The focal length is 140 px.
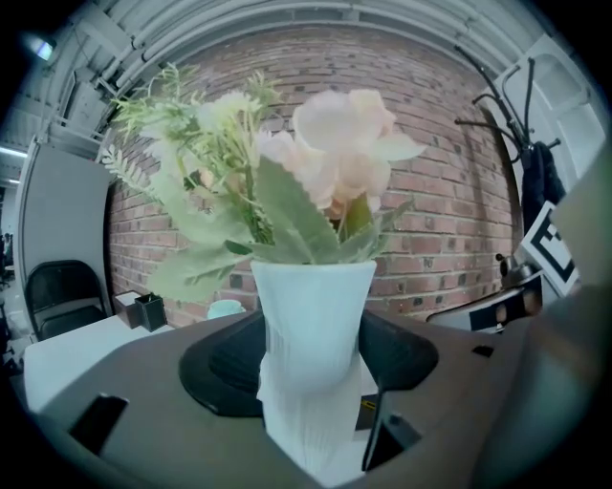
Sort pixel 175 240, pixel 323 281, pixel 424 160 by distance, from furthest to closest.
pixel 175 240
pixel 424 160
pixel 323 281

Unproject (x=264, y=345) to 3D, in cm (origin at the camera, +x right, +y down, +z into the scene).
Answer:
(-2.6, 6.2, 7.5)

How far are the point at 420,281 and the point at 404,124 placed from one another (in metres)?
0.487

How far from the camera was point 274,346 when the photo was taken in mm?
71

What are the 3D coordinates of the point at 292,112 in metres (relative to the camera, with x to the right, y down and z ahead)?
(-0.048, -0.406, 0.353)

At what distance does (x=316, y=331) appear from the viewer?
6.1 centimetres

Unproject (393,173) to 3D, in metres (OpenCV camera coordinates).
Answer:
(0.234, -0.192, 0.339)

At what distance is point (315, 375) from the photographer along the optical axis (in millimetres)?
65

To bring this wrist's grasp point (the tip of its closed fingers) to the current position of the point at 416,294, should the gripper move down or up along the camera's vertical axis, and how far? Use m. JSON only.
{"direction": "down", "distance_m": 0.092}

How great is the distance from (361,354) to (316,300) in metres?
0.057

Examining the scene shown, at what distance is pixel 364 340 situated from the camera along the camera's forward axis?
72 mm

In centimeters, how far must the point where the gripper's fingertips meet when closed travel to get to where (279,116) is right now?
51.9

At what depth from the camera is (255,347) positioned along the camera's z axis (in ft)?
0.220

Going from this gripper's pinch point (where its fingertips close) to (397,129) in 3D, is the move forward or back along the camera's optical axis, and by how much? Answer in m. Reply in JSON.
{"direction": "forward", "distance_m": 0.223}

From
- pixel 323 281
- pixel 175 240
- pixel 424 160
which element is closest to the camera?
pixel 323 281

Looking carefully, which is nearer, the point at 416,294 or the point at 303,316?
the point at 303,316

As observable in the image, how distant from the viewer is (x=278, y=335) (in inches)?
2.71

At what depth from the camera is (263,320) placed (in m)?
0.075

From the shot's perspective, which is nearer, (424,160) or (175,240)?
(424,160)

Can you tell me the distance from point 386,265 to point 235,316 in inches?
14.57

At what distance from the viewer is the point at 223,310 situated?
11.17 inches

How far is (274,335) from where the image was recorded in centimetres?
7.0

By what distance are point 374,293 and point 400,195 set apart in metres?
0.272

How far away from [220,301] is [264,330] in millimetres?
323

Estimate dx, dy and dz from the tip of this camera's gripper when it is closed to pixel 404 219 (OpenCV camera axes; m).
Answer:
(0.250, -0.118, 0.230)

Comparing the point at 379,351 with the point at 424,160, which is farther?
the point at 424,160

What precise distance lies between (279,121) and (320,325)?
1.673 ft
